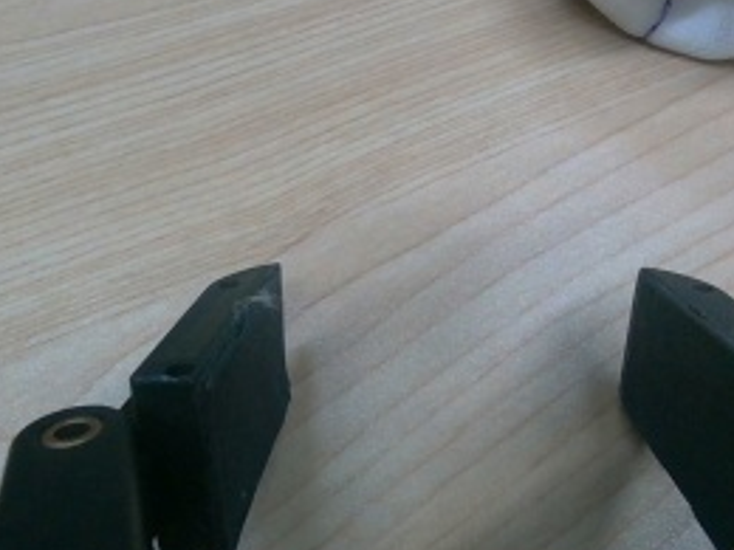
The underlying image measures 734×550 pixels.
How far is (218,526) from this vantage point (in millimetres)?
67

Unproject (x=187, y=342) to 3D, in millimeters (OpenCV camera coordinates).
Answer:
(-21, 8, 73)

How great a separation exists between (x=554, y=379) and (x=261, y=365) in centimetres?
5.3

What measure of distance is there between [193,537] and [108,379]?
5.0cm

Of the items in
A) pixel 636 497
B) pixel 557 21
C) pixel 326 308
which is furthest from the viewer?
pixel 557 21

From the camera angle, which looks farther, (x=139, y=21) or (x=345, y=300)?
(x=139, y=21)

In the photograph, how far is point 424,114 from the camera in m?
0.138

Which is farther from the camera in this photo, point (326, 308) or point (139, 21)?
point (139, 21)

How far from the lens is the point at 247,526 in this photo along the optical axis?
9.6cm

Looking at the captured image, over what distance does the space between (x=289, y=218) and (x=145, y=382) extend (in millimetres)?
64

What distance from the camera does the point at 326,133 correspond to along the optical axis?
0.136m

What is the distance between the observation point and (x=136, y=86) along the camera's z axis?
14.6cm

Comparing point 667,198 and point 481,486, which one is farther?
point 667,198

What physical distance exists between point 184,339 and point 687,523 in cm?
8.0

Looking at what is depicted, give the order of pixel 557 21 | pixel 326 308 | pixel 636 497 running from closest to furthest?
pixel 636 497 < pixel 326 308 < pixel 557 21

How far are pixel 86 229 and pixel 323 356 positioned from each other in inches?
2.21

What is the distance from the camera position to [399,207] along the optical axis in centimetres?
12.5

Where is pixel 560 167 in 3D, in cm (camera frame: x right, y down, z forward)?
(4.1, -2.3, 12.9)

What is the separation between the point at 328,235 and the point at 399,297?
0.065 feet

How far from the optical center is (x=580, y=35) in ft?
0.492

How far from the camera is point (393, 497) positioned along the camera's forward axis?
96 mm

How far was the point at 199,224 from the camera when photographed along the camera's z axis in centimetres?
12.5

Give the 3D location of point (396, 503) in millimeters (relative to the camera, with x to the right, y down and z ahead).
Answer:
(5, 36, 96)
